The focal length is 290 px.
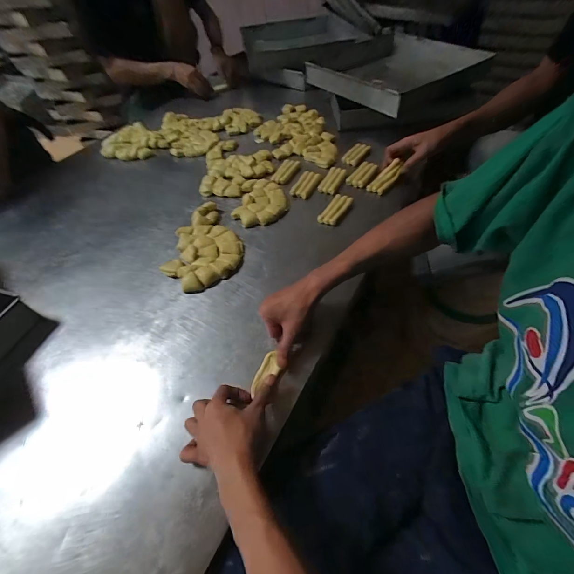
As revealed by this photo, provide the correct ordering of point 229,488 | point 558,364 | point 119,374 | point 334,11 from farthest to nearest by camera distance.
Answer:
point 334,11, point 119,374, point 229,488, point 558,364

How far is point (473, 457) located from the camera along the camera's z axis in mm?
330

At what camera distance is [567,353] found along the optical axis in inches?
9.29

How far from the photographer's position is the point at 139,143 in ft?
2.98

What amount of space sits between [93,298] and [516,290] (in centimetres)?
65.8

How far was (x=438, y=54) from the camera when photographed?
965 mm

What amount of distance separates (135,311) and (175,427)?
0.23 m

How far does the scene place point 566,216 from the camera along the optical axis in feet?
0.77

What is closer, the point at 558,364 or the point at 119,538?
the point at 558,364

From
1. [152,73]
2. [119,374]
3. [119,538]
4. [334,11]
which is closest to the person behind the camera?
[119,538]

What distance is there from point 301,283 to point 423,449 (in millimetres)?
263

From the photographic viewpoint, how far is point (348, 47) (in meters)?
1.05

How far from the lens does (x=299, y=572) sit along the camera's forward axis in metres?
0.22

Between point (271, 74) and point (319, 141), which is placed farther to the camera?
point (271, 74)

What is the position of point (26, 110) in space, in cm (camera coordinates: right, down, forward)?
(-173.0, -117.0, 193.9)

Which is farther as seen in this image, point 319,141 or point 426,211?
point 319,141

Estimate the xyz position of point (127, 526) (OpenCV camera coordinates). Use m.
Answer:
(-0.183, 0.275, 0.336)

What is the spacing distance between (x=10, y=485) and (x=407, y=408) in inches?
20.71

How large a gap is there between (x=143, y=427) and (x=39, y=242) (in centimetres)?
52.7

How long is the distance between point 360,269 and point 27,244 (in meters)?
0.73

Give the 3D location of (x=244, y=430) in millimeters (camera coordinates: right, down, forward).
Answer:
(-47, 157, 319)

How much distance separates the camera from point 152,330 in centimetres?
49.8

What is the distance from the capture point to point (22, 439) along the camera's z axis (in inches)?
15.90
